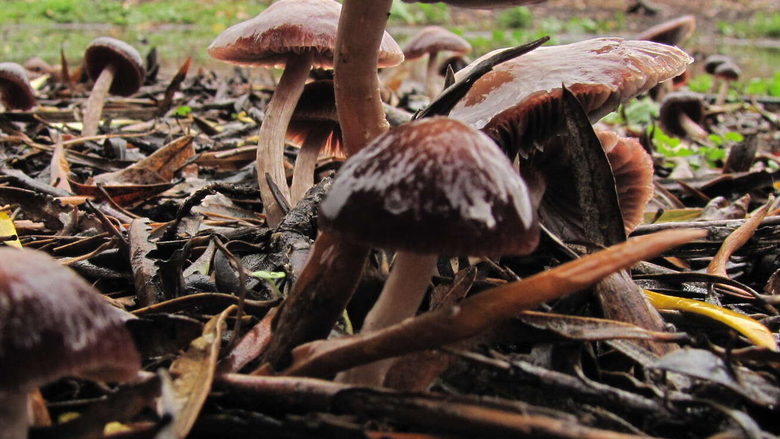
From where this photo was taken, how far away is the white-speckled mushroom cap near 433,194?
8.6 centimetres or so.

